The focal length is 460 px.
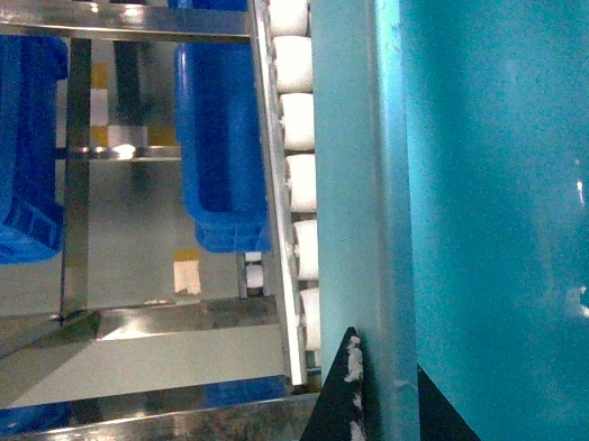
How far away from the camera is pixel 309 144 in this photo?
9.64 inches

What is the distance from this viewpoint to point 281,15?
254 millimetres

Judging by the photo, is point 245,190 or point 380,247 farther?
point 245,190

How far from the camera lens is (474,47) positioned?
179mm

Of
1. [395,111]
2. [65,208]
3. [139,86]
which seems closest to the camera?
[395,111]

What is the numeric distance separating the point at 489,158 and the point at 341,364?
129mm

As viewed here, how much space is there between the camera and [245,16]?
11.69 inches

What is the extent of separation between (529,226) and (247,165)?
46.9 cm

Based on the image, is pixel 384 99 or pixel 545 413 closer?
pixel 384 99

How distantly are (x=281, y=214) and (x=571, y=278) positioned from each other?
13.2 centimetres

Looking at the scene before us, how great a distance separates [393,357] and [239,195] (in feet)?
1.734

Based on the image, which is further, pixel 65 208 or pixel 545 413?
pixel 65 208

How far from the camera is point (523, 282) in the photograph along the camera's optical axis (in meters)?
0.172

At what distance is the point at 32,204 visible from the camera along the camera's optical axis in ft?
1.558

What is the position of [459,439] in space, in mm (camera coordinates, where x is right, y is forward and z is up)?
(24, 65, -32)

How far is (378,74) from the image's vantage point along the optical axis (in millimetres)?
63

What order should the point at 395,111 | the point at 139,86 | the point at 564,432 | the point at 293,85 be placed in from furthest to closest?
the point at 139,86
the point at 293,85
the point at 564,432
the point at 395,111

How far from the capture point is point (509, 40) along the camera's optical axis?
18.2 centimetres

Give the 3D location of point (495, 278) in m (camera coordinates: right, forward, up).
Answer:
(0.077, 0.170, -0.022)

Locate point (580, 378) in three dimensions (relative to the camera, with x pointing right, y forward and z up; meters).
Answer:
(0.111, 0.168, -0.062)

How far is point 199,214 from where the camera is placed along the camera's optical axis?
0.447 m

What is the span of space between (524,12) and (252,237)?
15.72 inches

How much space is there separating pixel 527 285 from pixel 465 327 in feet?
0.105
